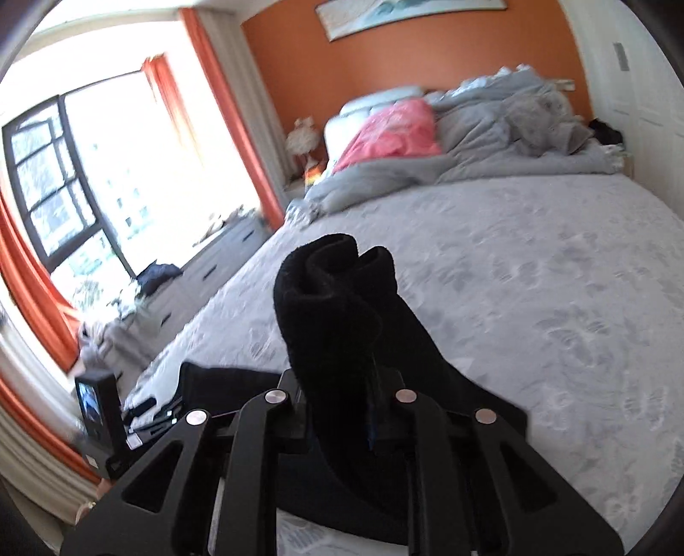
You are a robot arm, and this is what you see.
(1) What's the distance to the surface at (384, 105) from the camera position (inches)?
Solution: Around 58.3 inches.
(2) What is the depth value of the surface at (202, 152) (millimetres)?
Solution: Around 1945 millimetres.
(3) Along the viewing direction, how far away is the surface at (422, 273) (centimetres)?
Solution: Around 55.5 centimetres.
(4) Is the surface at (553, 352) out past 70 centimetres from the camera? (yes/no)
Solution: No.
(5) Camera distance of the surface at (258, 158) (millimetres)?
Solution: Around 1726 millimetres.
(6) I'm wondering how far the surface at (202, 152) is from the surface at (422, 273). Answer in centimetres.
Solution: Around 228.7 centimetres.
